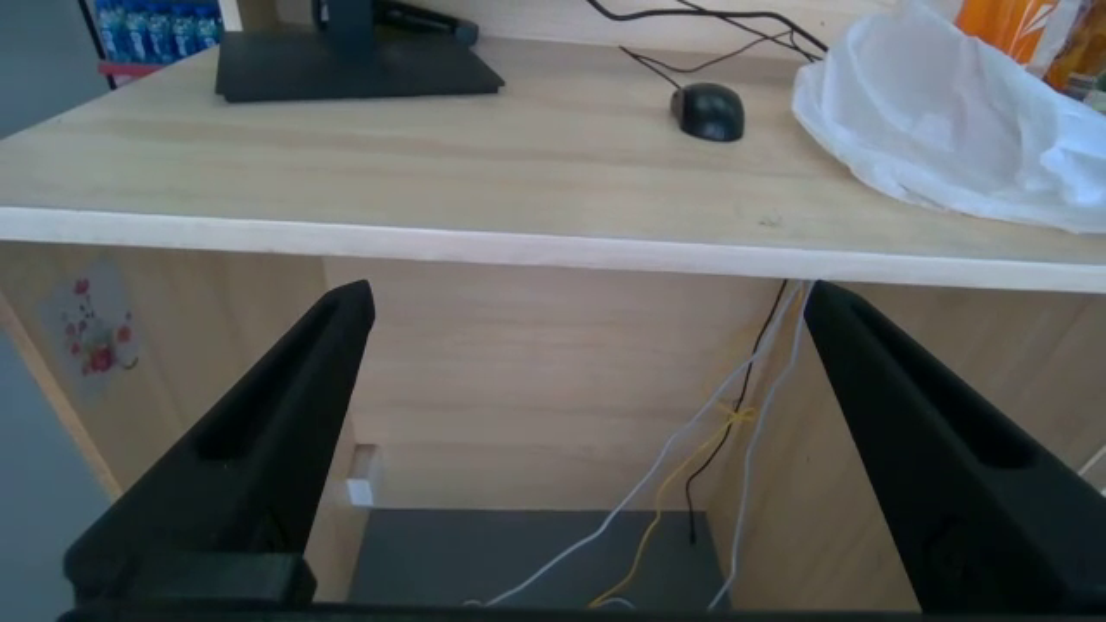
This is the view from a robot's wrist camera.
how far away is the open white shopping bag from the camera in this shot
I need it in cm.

35.4 cm

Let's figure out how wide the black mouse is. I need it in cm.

5.7 cm

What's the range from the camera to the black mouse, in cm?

43.8 cm

